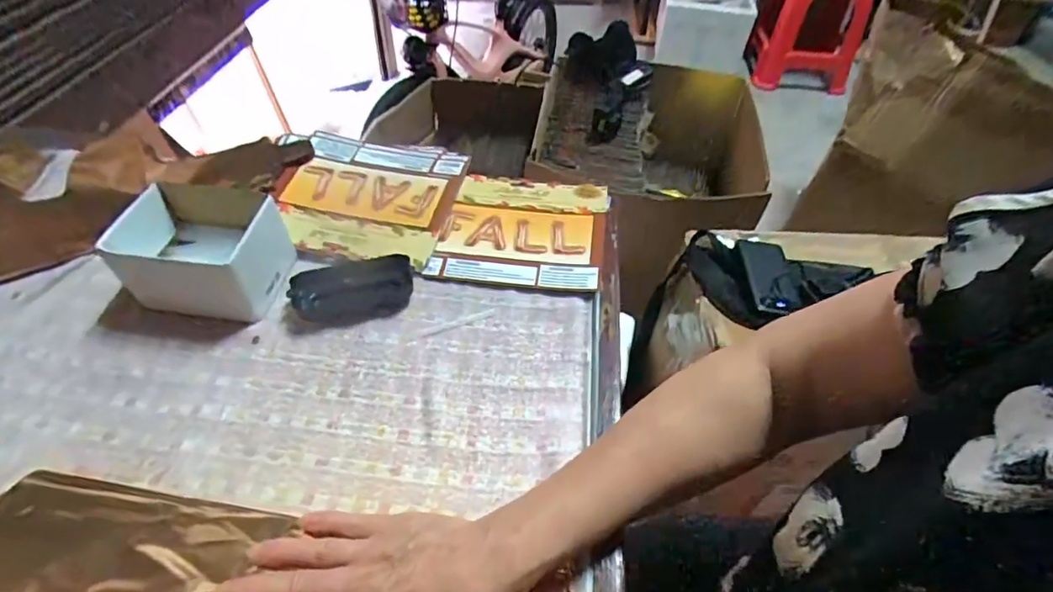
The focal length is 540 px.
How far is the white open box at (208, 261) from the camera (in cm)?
49.9
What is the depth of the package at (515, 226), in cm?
57.3
